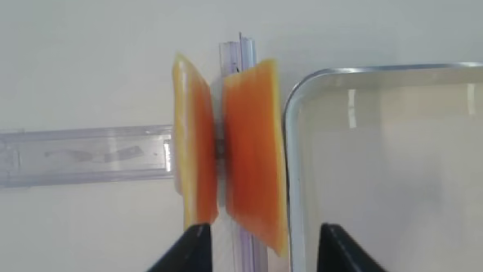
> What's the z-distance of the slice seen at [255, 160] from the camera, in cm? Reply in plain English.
Maybe 19.7 centimetres.
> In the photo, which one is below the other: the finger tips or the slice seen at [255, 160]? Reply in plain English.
The finger tips appear below the slice seen at [255, 160] in the photo.
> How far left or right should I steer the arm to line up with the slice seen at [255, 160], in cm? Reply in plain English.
From here, 0.4 centimetres to the left.
